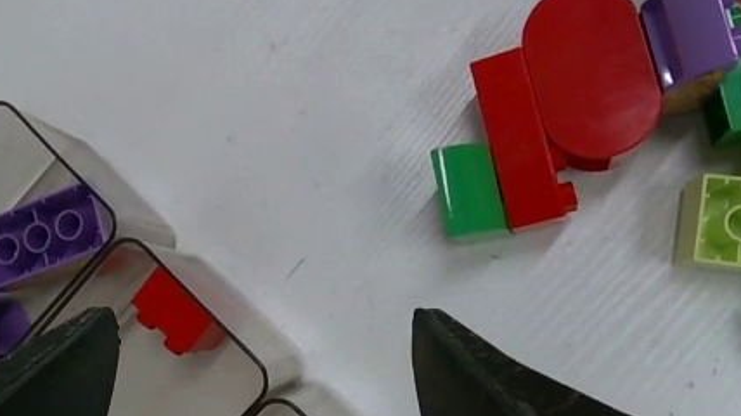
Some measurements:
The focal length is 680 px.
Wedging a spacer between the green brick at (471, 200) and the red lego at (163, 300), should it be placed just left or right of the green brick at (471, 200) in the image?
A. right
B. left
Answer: B
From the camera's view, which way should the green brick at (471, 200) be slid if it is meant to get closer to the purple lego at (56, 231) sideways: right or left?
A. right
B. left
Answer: B
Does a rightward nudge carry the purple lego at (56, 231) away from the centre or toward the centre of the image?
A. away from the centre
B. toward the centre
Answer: B
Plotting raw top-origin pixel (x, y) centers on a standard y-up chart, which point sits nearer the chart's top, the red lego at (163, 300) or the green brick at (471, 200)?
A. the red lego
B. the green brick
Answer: A
